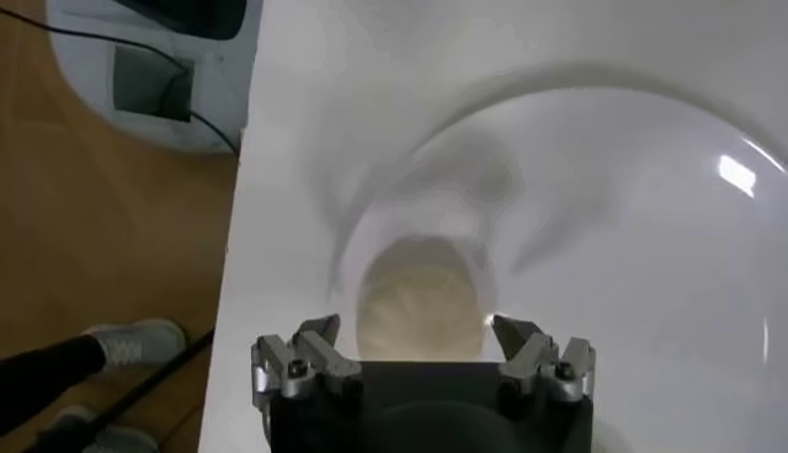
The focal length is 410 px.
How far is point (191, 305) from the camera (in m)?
1.095
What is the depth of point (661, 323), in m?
0.261
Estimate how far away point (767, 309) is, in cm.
25.2
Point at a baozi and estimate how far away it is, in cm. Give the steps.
Location: (419, 297)
Endpoints: (360, 298), (477, 298)
Apparent size = 477 − 360 = 117 px
True size ≈ 7.2 cm
Distance from the camera = focal length × true size ÷ apparent size = 410 × 7.2 ÷ 117 = 25.2 cm
